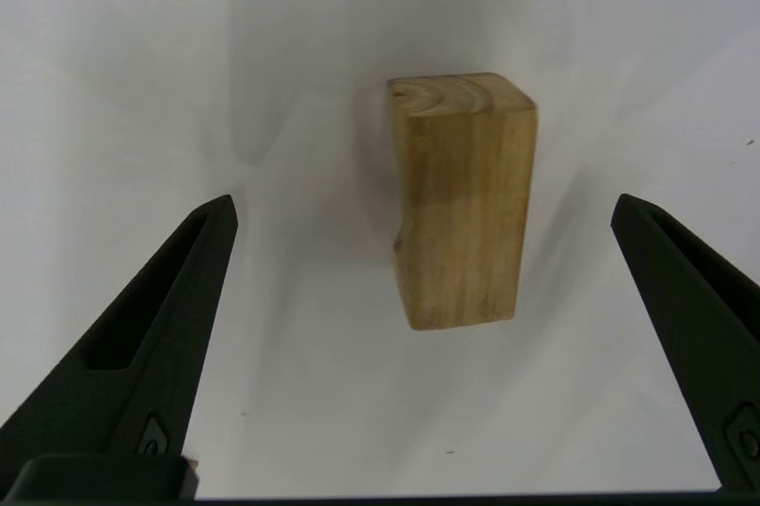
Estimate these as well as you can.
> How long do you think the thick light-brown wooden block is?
6.5 centimeters
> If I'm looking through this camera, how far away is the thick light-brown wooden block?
10.4 centimeters
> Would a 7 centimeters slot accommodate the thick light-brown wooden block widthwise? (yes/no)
yes
